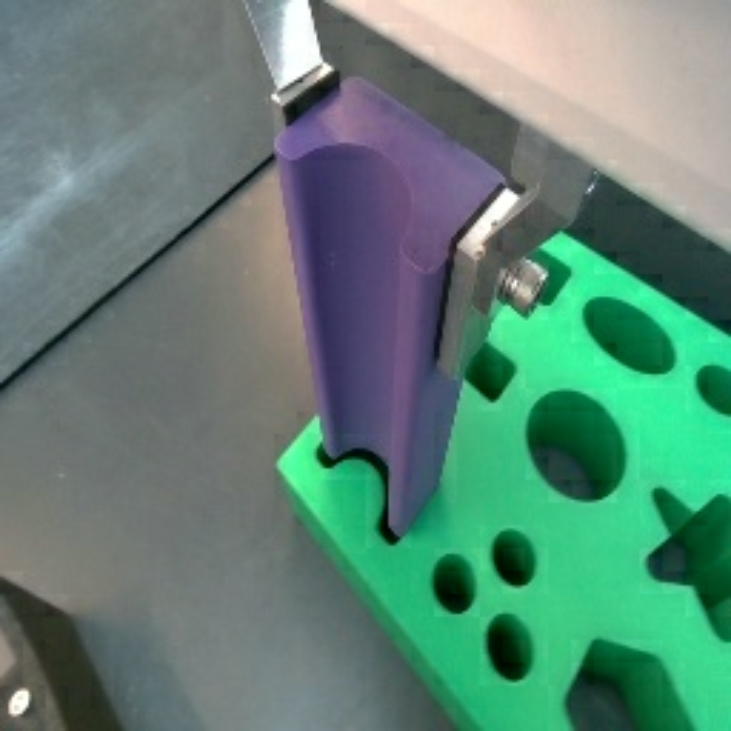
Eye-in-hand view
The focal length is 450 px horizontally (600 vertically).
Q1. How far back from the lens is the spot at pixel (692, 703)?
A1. It's 0.186 m away.

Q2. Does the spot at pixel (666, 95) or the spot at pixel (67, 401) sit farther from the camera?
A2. That's the spot at pixel (67, 401).

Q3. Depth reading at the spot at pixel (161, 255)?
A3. The camera is 0.412 m from the spot at pixel (161, 255).

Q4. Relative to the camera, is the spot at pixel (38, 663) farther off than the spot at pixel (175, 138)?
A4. No

